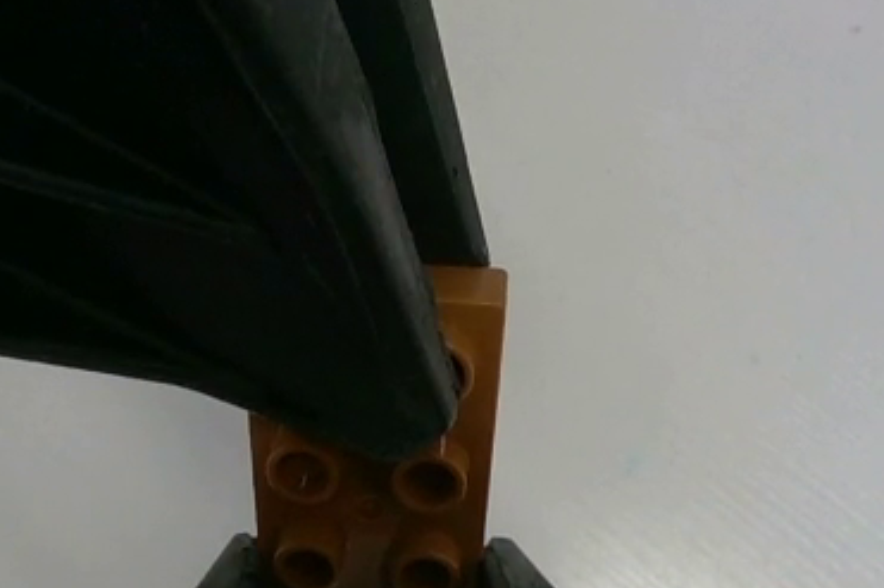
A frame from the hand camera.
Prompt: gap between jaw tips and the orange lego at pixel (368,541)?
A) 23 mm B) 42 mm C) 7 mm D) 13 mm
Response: A

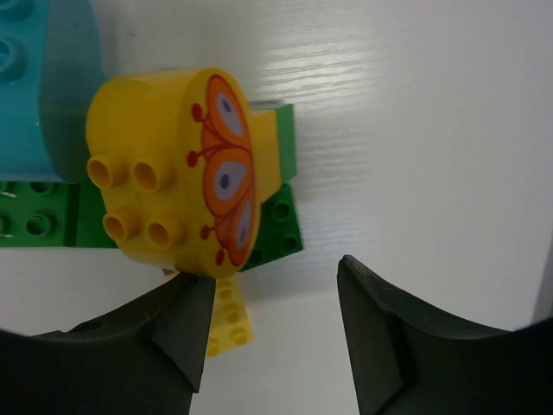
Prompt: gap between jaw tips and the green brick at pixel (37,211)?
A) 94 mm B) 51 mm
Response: A

